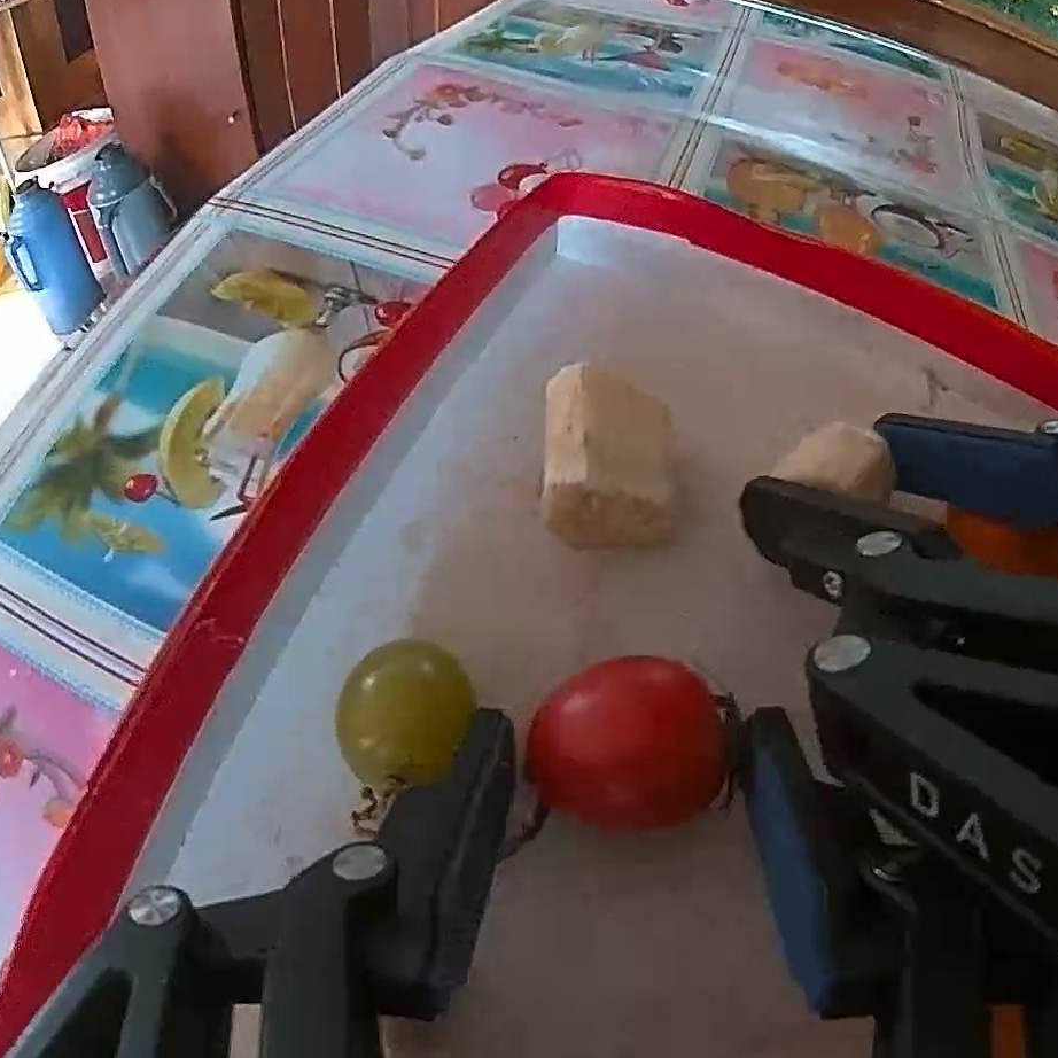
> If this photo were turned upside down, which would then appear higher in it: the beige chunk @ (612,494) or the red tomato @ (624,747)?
the red tomato
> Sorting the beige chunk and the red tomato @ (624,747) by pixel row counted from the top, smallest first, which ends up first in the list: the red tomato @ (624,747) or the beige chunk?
the beige chunk
